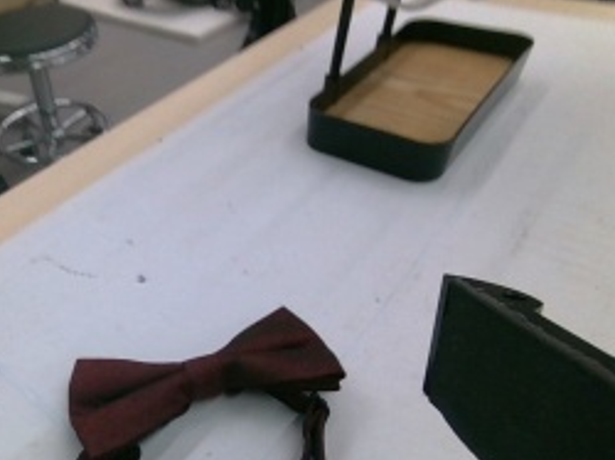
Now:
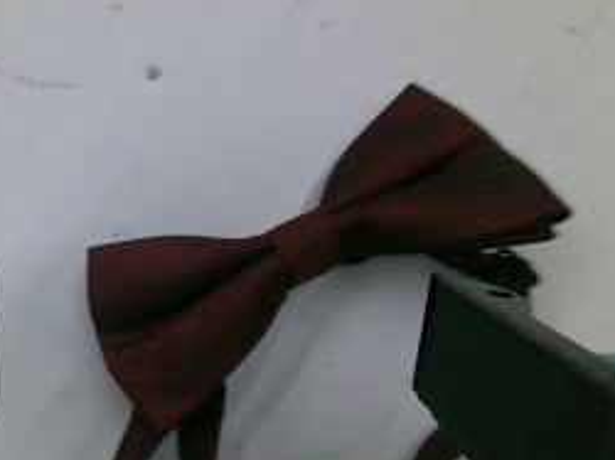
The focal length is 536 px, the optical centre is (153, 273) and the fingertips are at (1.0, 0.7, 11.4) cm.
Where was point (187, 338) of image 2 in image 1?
[124, 408]
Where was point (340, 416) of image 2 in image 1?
out of view
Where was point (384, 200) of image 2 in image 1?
[250, 354]
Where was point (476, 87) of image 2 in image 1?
[322, 319]
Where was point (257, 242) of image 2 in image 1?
[175, 365]
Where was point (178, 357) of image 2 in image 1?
[116, 418]
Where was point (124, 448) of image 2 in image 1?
out of view
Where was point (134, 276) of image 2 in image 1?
[100, 374]
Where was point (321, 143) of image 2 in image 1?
[229, 331]
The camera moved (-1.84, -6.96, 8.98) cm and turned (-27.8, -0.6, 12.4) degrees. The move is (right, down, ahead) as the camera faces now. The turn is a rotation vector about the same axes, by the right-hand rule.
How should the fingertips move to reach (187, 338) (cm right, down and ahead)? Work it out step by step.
Match in image 1: (124, 408)
Lens distortion: small
With the camera's turn undone = (124, 408) rotated by (27.8, 0.6, -12.4) degrees = (131, 147)
Disparity in y = 147 - 338 = -191 px
Pixels from centre = 147 - 273 = -126 px
Depth = (focal length × move down - pixels from centre × move ahead) / disparity = (536 × (-6.96) - (-126) × 8.98) / (-191) = (-3730.56 - (-1131.48)) / (-191) = -2599.08 / (-191) = 13.6 cm
Right of the camera = (x - centre x) × depth / focal length = (187 - 153) × 13.6 / 536 = 0.9 cm
Down from the camera = (y - centre y) × depth / focal length = (338 - 273) × 13.6 / 536 = 1.6 cm
Offset = (right, down, depth) - fingertips = (0.9, 1.6, 13.6) - (1.0, 0.7, 11.4) = (-0.1, 0.9, 2.2) cm
Between the fingers? no
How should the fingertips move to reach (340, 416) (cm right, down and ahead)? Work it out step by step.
Match in image 1: out of view, so can't triangulate
Estimated depth ≈ 14.2 cm
Right of the camera = (x - centre x) × depth / focal length = (340 - 153) × 14.2 / 536 = 5.0 cm
Down from the camera = (y - centre y) × depth / focal length = (416 - 273) × 14.2 / 536 = 3.8 cm
Offset = (right, down, depth) - fingertips = (5.0, 3.8, 14.2) - (1.0, 0.7, 11.4) = (4.0, 3.1, 2.8) cm
Between the fingers? no
